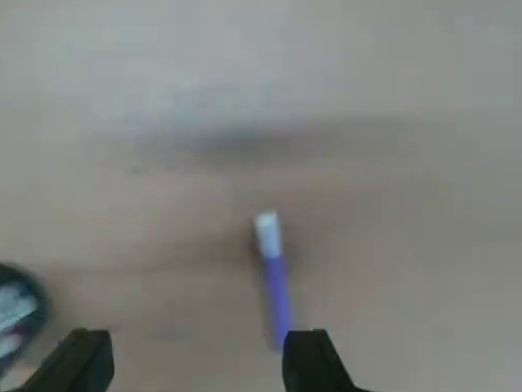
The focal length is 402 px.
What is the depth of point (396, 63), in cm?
29.5
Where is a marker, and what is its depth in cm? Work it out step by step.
Location: (271, 279)
Opposite edges: (264, 283), (288, 279)
Span in pixels = sqrt((288 - 264)**2 + (283 - 279)**2) = 24 px
Real span ~ 2.1 cm
Distance from the camera = focal length * real span / span in pixels = 402 * 2.1 / 24 = 35.2 cm
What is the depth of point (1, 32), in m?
0.292
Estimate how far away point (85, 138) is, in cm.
31.2
